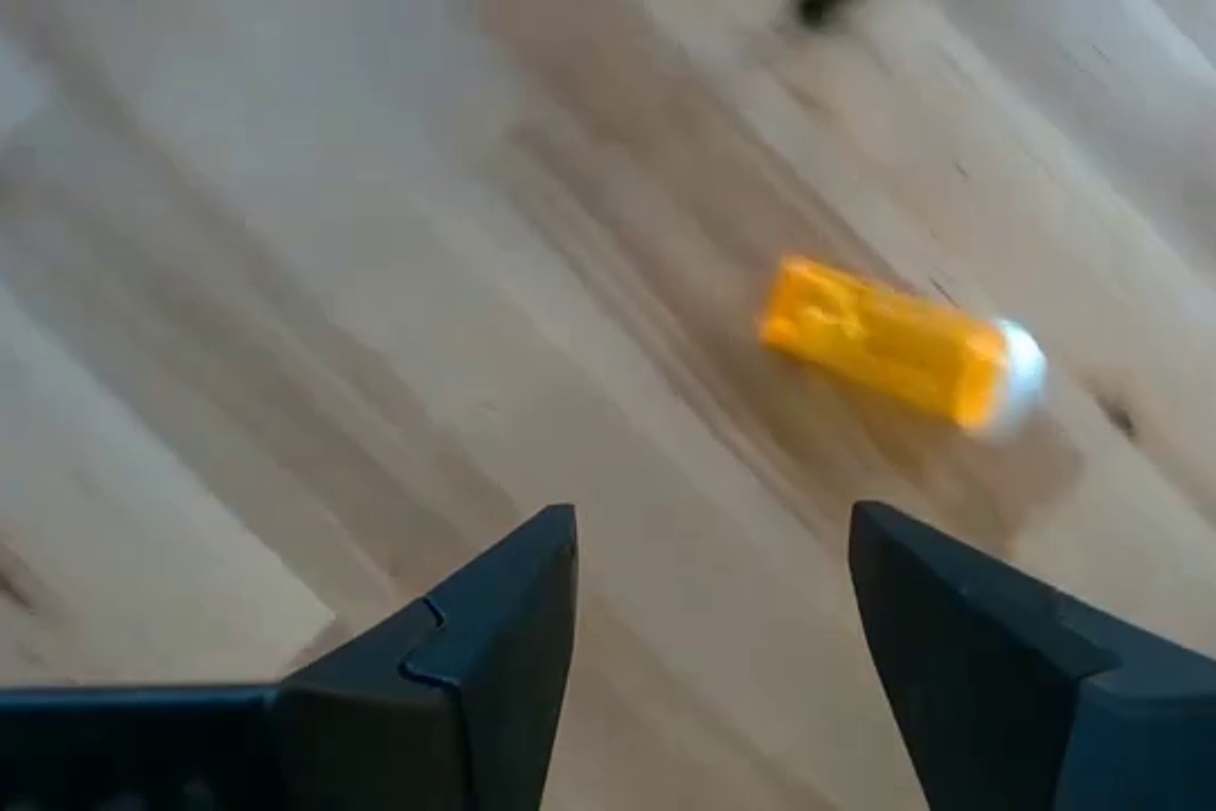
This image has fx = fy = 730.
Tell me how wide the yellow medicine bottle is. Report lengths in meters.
0.024 m
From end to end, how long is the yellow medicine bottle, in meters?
0.078 m
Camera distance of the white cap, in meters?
0.191 m
